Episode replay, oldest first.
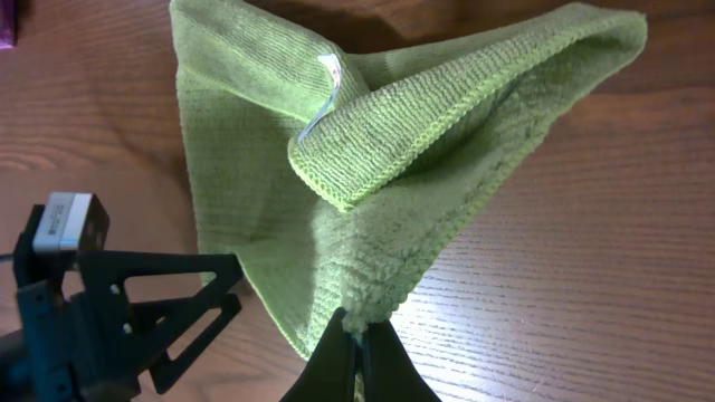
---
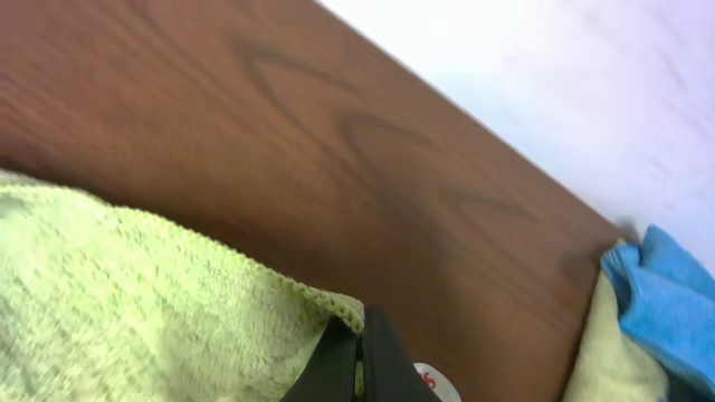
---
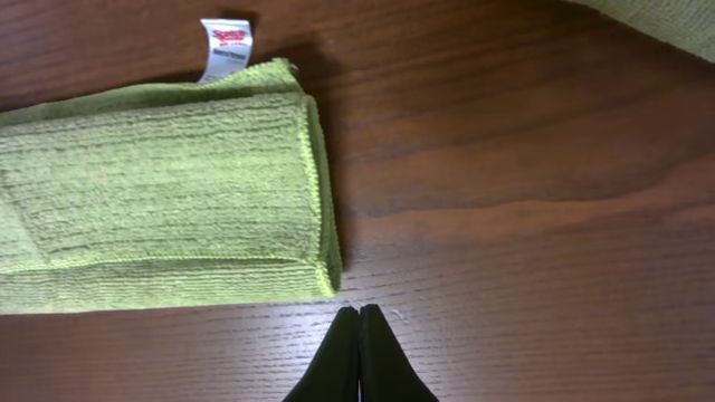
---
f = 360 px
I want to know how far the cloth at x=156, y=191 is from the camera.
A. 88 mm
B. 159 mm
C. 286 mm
B
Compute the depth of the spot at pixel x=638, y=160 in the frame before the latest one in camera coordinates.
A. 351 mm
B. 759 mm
A
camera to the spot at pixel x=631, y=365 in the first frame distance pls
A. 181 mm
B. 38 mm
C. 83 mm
A
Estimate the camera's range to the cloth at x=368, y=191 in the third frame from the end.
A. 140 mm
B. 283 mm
A
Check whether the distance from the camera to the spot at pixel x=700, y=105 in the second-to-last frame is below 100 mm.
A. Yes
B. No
B
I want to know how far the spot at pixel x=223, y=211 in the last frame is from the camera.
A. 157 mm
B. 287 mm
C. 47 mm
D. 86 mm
A
